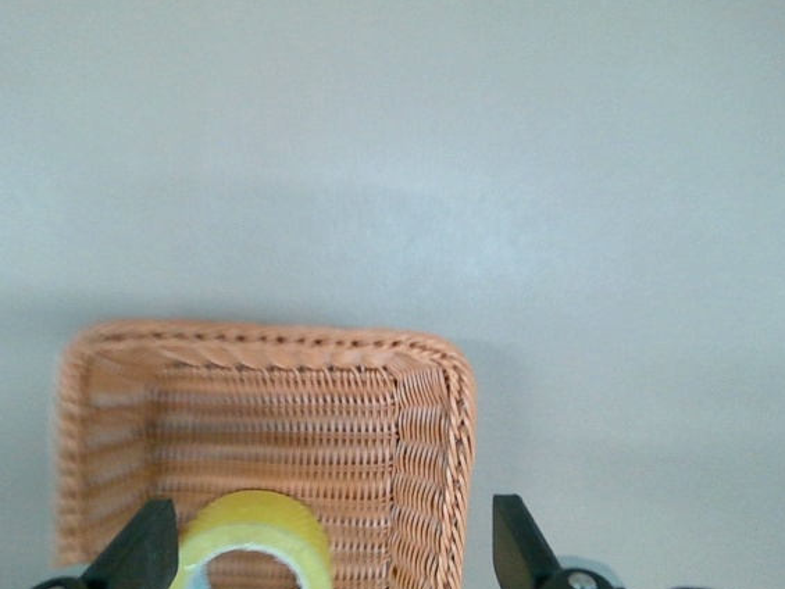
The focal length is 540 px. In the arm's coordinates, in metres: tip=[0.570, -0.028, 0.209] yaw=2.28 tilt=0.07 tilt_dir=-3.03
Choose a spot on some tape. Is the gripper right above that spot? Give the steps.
Tape: at (249, 574)
Going straight down, the gripper lands at: (339, 383)
Error right in the picture ≈ -0.063 m
Error up in the picture ≈ -0.130 m
Picture right, in the arm's axes = (cos(yaw), sin(yaw)) = (cos(2.28), sin(2.28)) = (-0.651, 0.759)
Picture up, in the arm's axes = (-sin(yaw), cos(yaw)) = (-0.759, -0.651)
Move = error right · picture right + error up · picture up = -0.063 · (-0.651, 0.759) + (-0.130) · (-0.759, -0.651) = (0.140, 0.037) m
New position = tip + move = (0.570, -0.028) + (0.140, 0.037) = (0.710, 0.009) m
Length of the move = √(0.140² + 0.037²) = 0.145 m
Lined up (within 0.02 m)? 0.145 ≥ 0.02, so no
